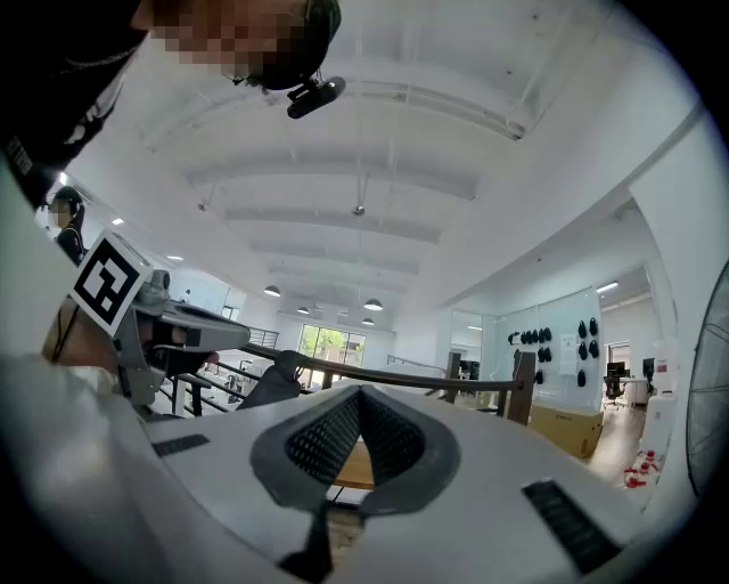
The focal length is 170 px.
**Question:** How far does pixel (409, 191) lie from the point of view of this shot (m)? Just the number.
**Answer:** 2.586

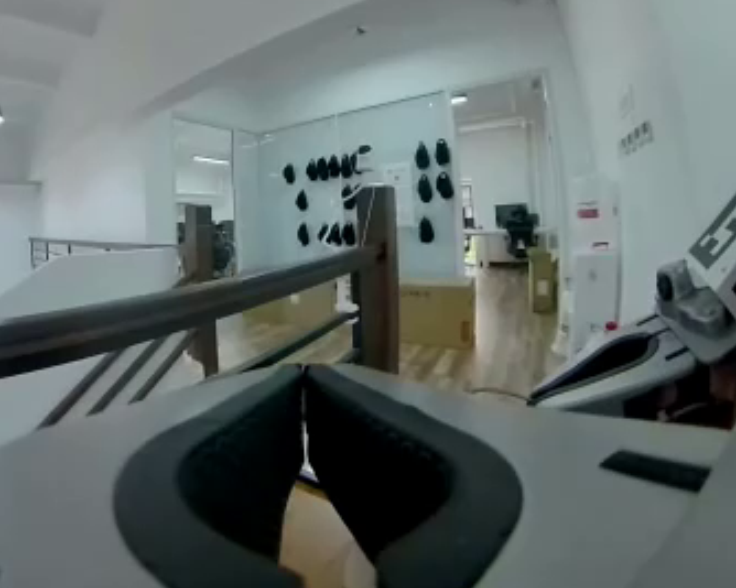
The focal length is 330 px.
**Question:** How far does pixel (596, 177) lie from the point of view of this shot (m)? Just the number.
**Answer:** 1.879

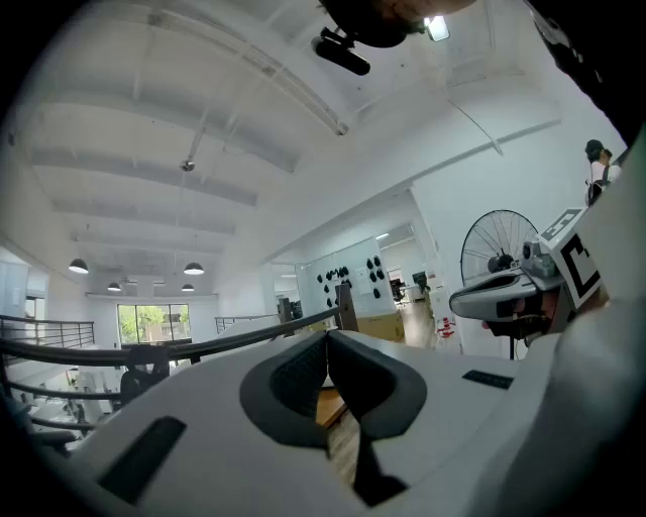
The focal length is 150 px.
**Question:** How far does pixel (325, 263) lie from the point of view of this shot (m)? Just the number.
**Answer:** 4.469

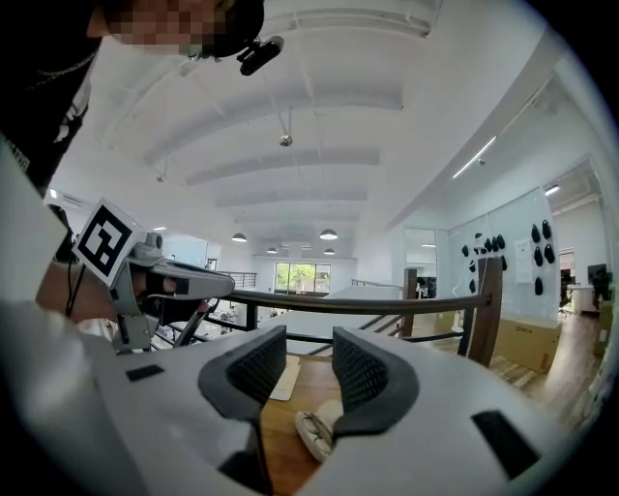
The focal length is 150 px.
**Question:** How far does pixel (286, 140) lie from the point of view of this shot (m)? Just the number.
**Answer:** 1.613

